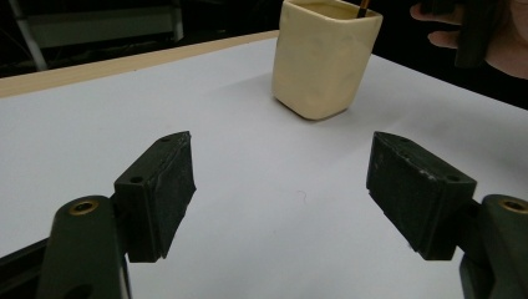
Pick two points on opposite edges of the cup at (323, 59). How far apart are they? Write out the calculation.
Real size ≈ 9.8 cm
Endpoints: (277, 44), (363, 72)
Size in the image = √((363 − 277)² + (72 − 44)²) = 90 px
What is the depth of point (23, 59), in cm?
139.3
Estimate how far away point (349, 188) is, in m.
0.237
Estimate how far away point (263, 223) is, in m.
0.200
